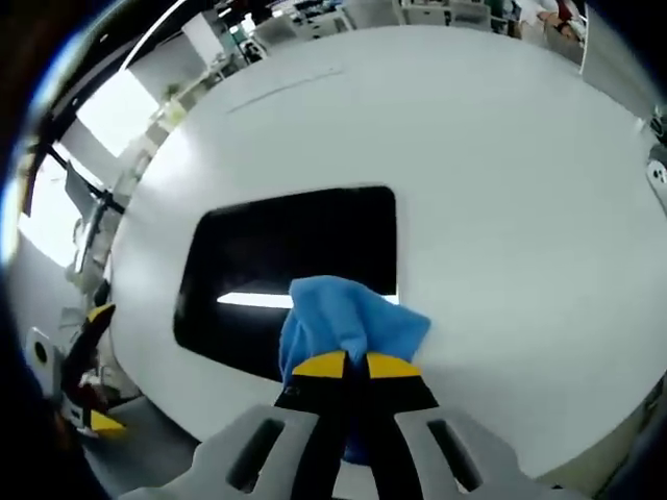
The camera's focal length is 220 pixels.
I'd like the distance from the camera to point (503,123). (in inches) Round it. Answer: 7
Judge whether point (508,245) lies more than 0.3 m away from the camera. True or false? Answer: false
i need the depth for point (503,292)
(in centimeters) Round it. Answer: 12
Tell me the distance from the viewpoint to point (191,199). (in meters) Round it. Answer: 0.27
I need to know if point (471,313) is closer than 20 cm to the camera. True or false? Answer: true
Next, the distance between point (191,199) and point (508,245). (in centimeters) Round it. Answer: 39
